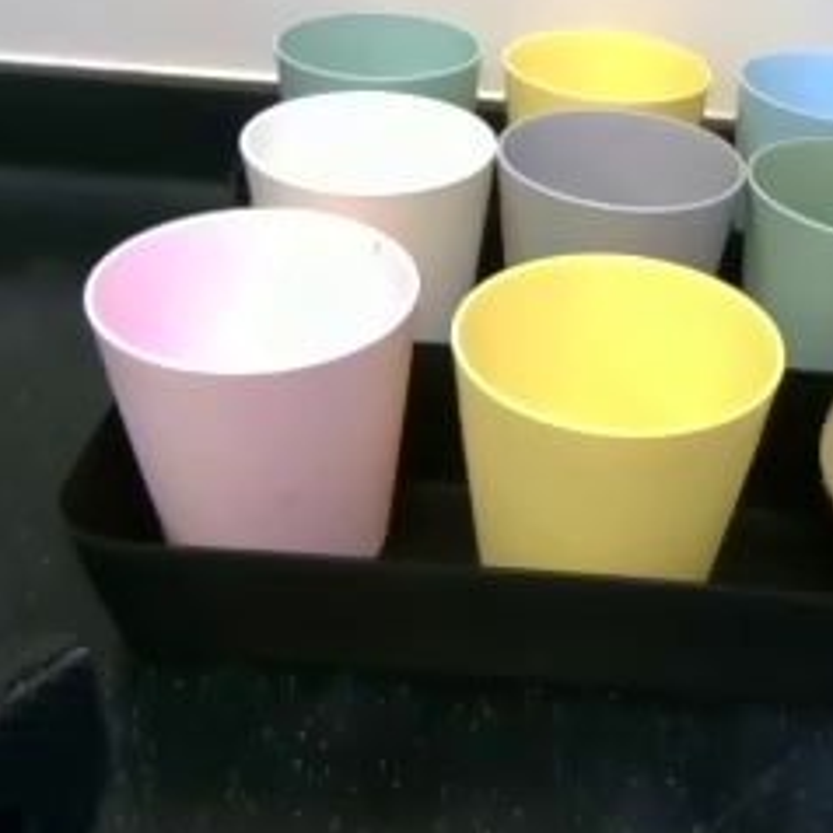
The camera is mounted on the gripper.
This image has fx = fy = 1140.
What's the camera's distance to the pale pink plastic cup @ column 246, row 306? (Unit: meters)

I'd estimate 0.295 meters.

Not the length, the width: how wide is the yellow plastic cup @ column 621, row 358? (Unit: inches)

My estimate is 2.5 inches.

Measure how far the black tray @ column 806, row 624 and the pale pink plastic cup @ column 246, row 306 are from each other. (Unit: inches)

It comes to 6.4 inches.

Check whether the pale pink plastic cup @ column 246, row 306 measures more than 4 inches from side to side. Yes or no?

No

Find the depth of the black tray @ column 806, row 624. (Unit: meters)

Estimated at 0.263 meters.

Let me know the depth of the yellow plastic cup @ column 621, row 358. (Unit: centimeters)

Close to 29.6 centimeters.

